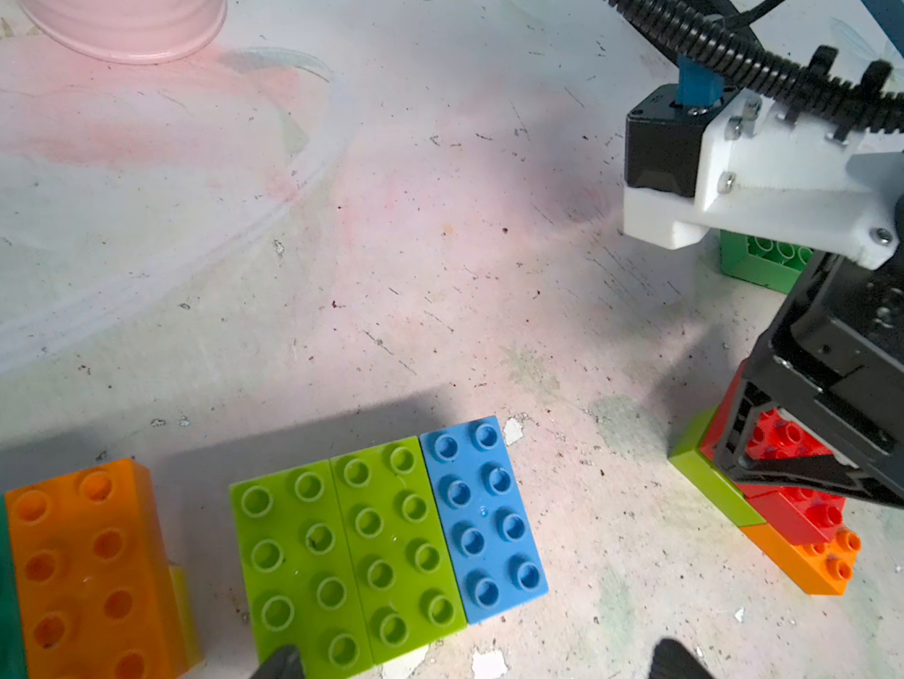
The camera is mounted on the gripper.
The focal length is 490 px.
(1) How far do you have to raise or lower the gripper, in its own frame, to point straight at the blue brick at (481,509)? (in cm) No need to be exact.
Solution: 3 cm down
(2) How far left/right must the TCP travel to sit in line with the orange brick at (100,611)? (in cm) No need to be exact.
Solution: 11 cm left
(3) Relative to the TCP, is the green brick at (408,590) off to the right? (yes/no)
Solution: no
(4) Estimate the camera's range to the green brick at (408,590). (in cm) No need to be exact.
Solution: about 16 cm
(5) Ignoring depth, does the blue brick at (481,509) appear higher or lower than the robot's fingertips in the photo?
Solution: higher
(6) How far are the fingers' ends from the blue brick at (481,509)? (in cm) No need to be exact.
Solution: about 8 cm
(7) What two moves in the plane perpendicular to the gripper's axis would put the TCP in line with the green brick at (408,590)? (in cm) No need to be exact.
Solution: 2 cm left, 4 cm down
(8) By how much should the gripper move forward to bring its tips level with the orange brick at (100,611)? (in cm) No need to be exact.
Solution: about 3 cm
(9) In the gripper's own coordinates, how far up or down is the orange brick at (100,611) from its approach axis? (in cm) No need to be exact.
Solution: 3 cm down
